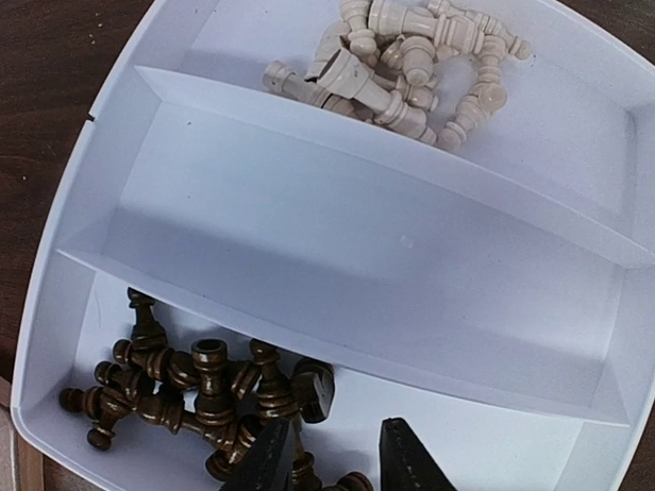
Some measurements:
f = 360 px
Question: Could you estimate how far point 553,337 is from the camera (metres)? Roughly is fine. Reply in plain English.
Answer: Estimated at 0.15 m.

Question: Checking: how far is point 525,7 from my camera right now (metres)? Roughly is fine. Reply in plain English.
Answer: Roughly 0.13 m from the viewpoint.

Question: camera to point 22,298 distance pls
I need it in metres. Roughly is fine. Reply in plain English.
Answer: It's 0.14 m away.

